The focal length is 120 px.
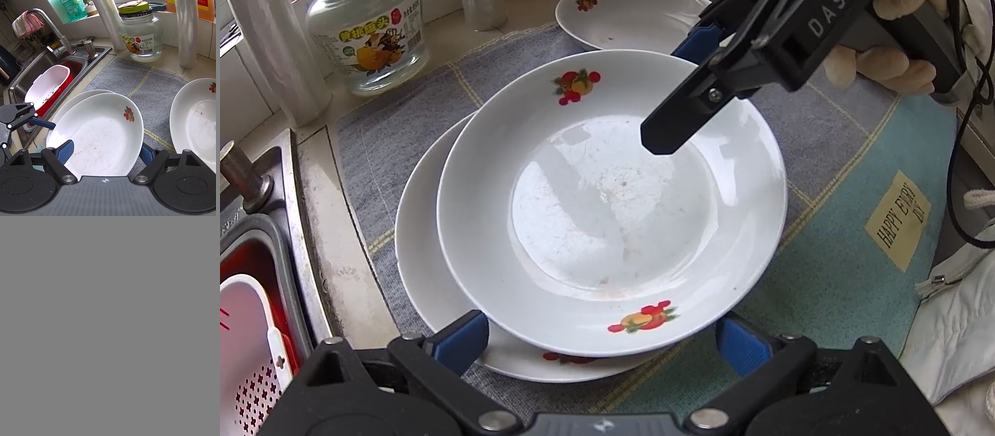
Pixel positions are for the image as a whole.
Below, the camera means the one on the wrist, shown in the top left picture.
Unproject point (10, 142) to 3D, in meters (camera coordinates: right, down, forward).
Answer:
(-0.173, 0.058, 0.164)

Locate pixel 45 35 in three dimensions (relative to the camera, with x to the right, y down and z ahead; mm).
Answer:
(-418, -501, 658)

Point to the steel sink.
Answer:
(26, 78)

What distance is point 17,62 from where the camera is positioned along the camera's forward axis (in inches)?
28.76

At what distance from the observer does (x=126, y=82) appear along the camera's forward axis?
284 millimetres

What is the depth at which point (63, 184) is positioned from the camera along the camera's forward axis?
0.050 m

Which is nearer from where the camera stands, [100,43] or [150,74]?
[150,74]

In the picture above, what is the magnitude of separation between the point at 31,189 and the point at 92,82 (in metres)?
0.305

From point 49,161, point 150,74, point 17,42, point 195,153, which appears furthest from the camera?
point 17,42

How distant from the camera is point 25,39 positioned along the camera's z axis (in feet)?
2.679

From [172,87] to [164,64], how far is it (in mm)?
80

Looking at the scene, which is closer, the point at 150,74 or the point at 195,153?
the point at 195,153

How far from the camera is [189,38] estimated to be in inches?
7.34

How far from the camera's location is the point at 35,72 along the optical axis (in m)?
0.734

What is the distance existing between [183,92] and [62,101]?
299 mm

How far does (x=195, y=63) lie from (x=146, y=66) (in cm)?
13.1

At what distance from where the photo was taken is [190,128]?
0.174 metres

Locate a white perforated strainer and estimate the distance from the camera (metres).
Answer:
(48,84), 0.500 metres

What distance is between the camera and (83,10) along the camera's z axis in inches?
17.28

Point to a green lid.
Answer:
(134, 8)
